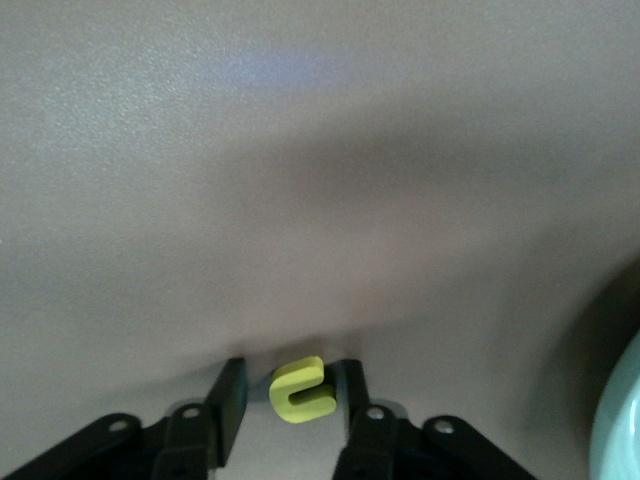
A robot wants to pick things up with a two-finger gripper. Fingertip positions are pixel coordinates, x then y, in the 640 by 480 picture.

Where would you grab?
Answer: [[247, 403], [357, 372]]

